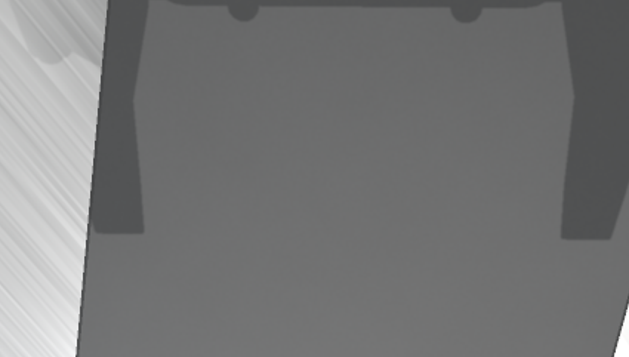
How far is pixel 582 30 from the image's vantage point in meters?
0.149

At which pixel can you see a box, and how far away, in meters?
(369, 230), 0.159 meters

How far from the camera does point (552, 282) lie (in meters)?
0.159

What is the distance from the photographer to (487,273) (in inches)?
6.26

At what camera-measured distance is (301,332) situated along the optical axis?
0.164 metres

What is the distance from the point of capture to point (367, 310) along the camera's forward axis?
162 millimetres

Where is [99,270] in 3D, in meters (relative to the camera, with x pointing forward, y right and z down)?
(0.163, -0.038, 0.016)

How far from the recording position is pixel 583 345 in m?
0.161

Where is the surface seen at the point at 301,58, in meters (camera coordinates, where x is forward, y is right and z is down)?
(0.153, -0.002, -0.020)

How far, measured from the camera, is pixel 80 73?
180 mm

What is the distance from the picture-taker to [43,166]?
0.185 m
